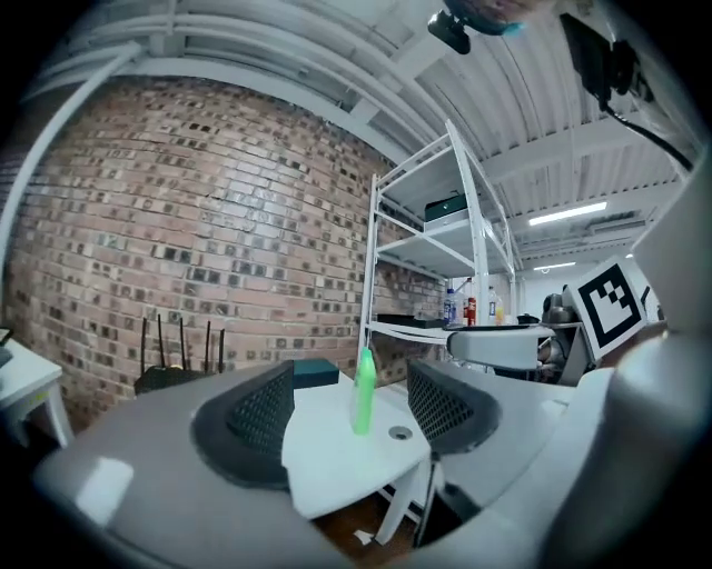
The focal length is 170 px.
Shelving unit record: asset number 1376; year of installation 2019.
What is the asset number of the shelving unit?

1376

Estimate the depth separation of the spot at 279,335 relative to the bottle at pixel 364,390. In centimeters, please. Reply in plain English.

The extra depth of the spot at 279,335 over the bottle at pixel 364,390 is 31.4 centimeters.

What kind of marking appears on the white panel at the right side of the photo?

A black and white square fiducial-style marker

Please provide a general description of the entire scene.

The photo shows an indoor workspace seen through a wide-angle lens, with two dark gripper fingers in front of a small white table on which a bright green bottle stands. Behind it are a brick wall and a tall white shelving unit holding assorted items. The ceiling is white with exposed beams and pipes.

How far does the spot at 488,221 lie from the point of view of this shot? In centimeters, please. Reply in plain English.

By my estimate, the spot at 488,221 is 70.8 centimeters from the camera.

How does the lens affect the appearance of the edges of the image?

Fisheye distortion with dark, rounded corners

farther from camera: the spot at 328,396 than the spot at 418,329? Yes or no?

no

